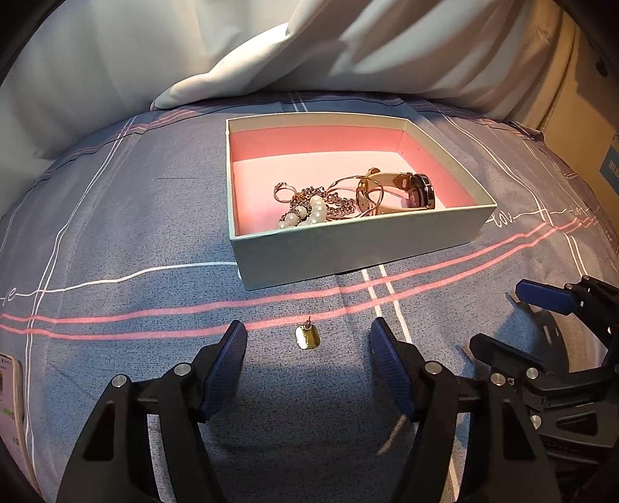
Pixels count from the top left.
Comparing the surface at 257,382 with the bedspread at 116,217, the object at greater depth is the bedspread at 116,217.
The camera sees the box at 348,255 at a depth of 13.9 cm.
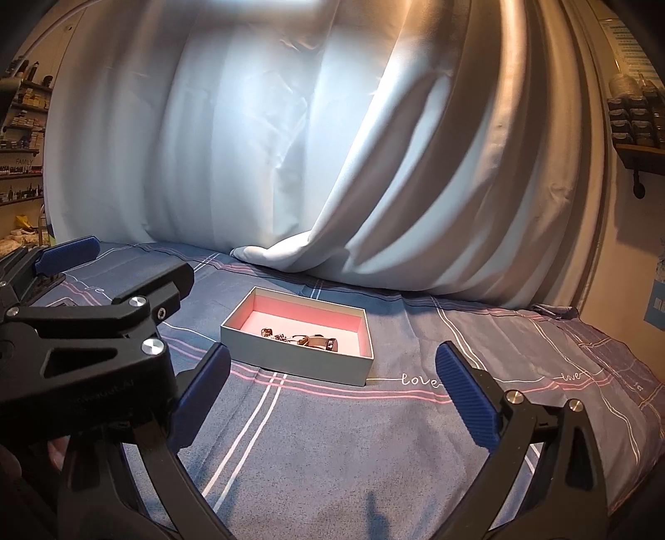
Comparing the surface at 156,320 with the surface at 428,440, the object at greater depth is the surface at 428,440.
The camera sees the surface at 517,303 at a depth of 66.1 cm.
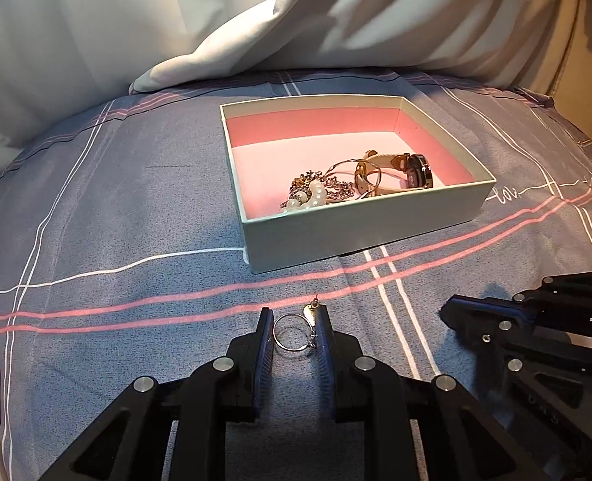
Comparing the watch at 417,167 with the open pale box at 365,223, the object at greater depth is the watch.
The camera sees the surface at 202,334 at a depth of 13.5 cm.
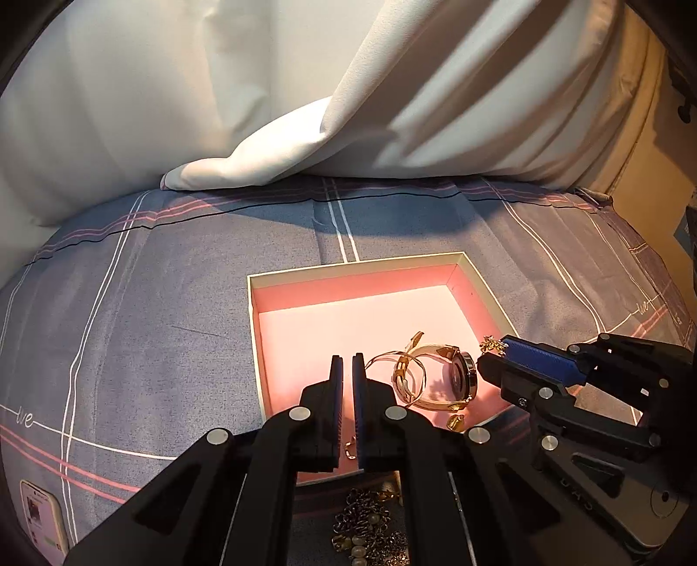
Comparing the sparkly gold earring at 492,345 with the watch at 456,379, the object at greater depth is the watch.
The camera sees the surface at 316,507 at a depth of 13.5 cm.
